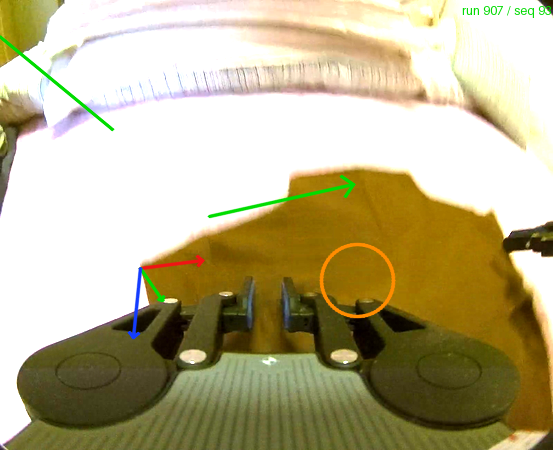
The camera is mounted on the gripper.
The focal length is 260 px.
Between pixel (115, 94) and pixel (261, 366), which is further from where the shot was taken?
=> I'd go with pixel (115, 94).
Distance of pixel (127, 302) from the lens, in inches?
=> Maybe 7.1 inches.
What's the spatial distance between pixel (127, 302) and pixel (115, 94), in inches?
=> 13.8 inches or so.
